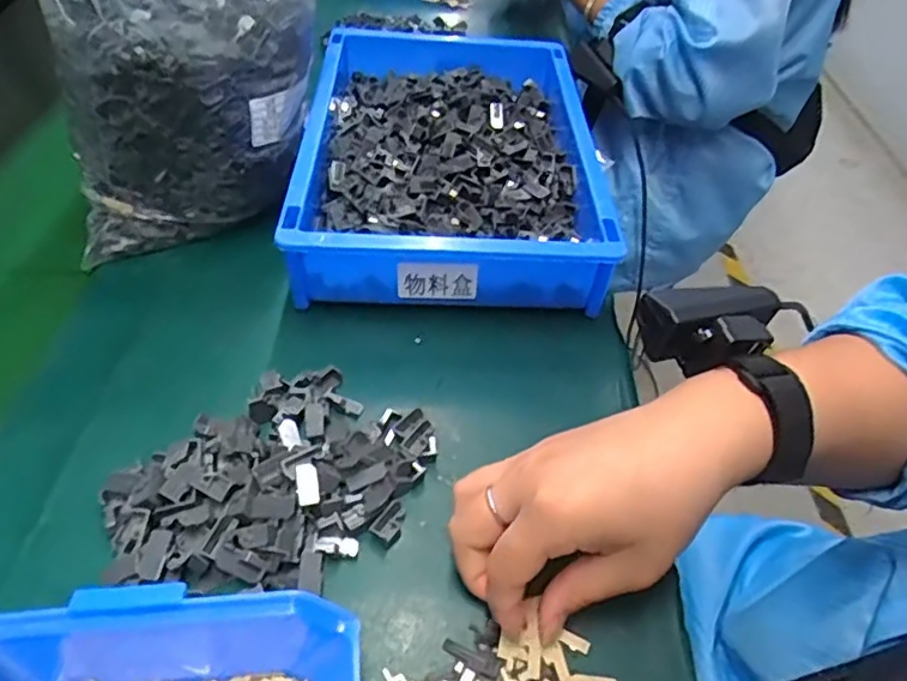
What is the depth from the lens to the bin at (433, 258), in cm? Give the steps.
Opposite edges: (275, 242), (624, 242)
Actual span across the line of sight ≈ 27.1 cm
Apparent span = 624 - 275 = 349 px
Focal length ≈ 670 px
Distance from the camera = focal length * actual span / apparent span = 670 * 27.1 / 349 = 52.0 cm
